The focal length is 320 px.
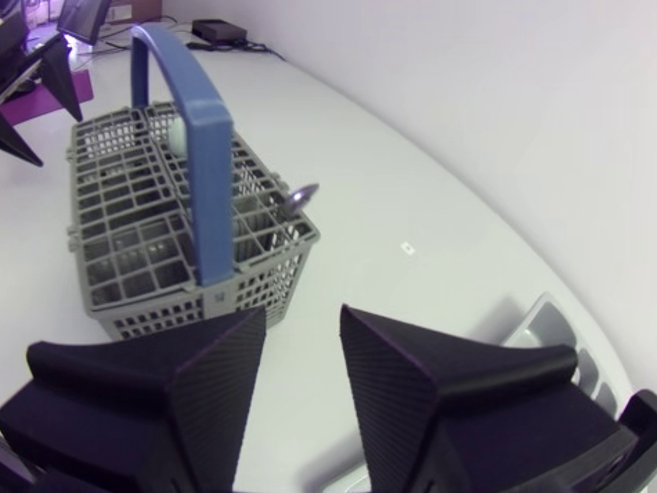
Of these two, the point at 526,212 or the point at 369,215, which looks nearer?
the point at 369,215

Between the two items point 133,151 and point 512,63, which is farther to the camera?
point 512,63

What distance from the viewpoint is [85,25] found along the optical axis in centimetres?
52.5

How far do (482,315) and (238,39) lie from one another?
1.023 meters

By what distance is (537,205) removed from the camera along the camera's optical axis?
482 mm

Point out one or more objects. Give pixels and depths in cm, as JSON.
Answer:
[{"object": "basket", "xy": [176, 219], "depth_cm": 17.1}]

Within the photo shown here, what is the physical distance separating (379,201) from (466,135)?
10.24 inches

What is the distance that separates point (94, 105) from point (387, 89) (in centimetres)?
62.1

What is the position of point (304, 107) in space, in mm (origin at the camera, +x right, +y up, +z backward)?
(-46, 290, -610)

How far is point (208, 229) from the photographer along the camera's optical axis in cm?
12.5

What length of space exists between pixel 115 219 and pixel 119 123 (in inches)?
5.32

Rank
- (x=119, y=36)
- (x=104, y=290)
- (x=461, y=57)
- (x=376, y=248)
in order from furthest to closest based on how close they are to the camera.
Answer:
(x=119, y=36)
(x=461, y=57)
(x=376, y=248)
(x=104, y=290)

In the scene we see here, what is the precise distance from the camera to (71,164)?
0.177m

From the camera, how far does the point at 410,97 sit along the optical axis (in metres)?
0.599

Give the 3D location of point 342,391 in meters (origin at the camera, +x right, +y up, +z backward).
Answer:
(0.014, -0.126, -0.255)

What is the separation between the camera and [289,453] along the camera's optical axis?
0.678 ft

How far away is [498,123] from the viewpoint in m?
0.482

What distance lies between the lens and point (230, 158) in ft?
0.357
